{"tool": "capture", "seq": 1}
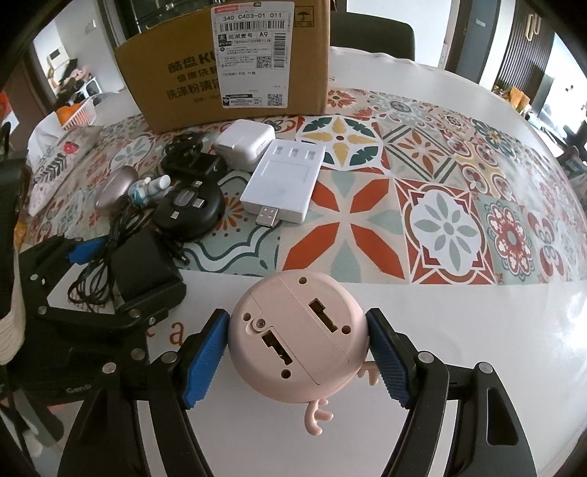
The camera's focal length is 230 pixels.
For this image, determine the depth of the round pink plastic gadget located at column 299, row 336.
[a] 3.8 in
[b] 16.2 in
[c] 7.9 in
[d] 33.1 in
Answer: a
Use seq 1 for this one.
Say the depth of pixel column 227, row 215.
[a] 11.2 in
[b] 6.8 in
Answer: b
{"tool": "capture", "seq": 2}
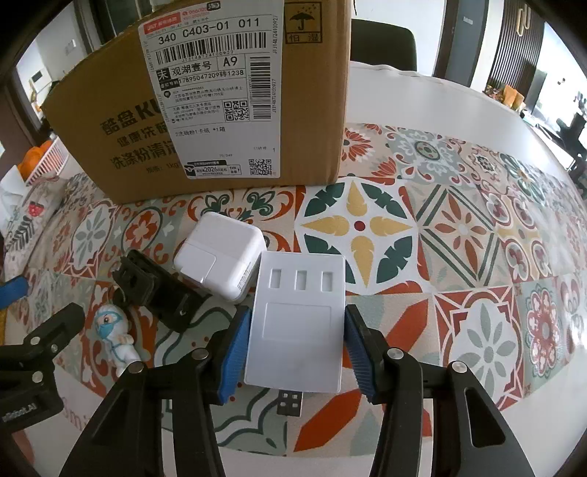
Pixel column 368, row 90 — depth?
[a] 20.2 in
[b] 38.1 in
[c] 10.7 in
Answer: c
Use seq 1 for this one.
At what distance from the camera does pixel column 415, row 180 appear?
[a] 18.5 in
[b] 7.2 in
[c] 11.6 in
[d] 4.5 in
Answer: b
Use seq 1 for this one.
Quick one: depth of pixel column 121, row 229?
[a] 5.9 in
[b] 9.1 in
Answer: a
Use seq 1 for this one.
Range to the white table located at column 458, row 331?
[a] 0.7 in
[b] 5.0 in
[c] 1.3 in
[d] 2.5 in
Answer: b
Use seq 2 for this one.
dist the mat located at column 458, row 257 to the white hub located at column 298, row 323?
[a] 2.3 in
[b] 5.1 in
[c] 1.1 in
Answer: b
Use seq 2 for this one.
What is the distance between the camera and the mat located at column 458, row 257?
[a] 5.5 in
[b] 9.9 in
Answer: a
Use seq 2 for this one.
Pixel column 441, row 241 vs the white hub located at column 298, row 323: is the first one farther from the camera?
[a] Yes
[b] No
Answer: a
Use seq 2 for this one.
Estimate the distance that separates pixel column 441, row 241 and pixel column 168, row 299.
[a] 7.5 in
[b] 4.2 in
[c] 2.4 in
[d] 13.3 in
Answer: a
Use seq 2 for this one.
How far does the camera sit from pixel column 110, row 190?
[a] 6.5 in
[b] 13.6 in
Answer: a
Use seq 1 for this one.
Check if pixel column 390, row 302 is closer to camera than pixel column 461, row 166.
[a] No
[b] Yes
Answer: b
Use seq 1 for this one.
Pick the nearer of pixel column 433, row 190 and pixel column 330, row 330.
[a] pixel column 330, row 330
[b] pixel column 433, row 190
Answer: a
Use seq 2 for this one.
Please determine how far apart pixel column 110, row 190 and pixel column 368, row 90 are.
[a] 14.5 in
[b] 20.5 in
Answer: a
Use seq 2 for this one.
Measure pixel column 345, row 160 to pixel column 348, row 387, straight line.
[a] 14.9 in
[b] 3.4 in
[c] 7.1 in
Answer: c
